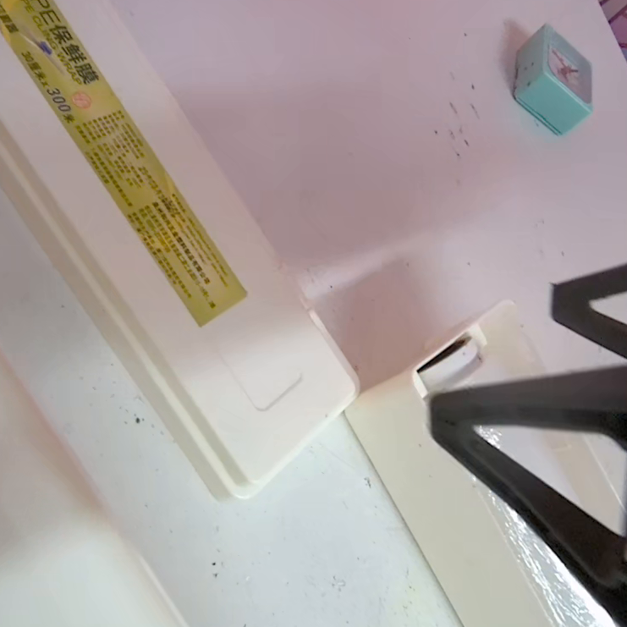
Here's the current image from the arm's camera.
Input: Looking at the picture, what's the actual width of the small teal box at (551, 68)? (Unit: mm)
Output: Approx. 75 mm.
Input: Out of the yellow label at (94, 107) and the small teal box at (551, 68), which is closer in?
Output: The yellow label.
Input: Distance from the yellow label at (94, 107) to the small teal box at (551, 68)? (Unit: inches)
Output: Approx. 14.4 in.
